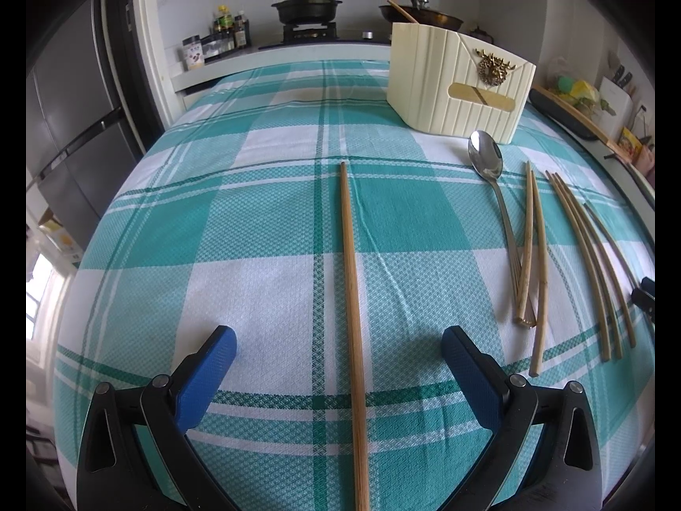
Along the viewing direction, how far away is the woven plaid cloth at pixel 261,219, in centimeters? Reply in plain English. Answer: The distance between the lens and the woven plaid cloth at pixel 261,219 is 15.6 cm.
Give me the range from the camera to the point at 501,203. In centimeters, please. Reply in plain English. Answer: Seen from the camera, the point at 501,203 lies at a depth of 16.4 cm.
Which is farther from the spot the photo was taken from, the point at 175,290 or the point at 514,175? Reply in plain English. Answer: Looking at the point at 175,290 and the point at 514,175, the one further back is the point at 514,175.
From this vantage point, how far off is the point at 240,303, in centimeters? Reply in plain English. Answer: The distance from the camera to the point at 240,303 is 12.1 cm.
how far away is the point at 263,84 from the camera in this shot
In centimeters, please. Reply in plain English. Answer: The camera is separated from the point at 263,84 by 37.5 cm.
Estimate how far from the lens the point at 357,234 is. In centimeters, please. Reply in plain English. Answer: The distance between the camera and the point at 357,234 comes out to 14.7 cm.
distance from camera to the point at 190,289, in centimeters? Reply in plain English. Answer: The point at 190,289 lies at roughly 12.5 cm from the camera.
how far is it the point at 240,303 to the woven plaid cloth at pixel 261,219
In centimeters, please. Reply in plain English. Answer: The distance separating the point at 240,303 and the woven plaid cloth at pixel 261,219 is roughly 6.2 cm.
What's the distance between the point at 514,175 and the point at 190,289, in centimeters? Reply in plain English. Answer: The real-world distance between the point at 514,175 and the point at 190,289 is approximately 30.5 cm.
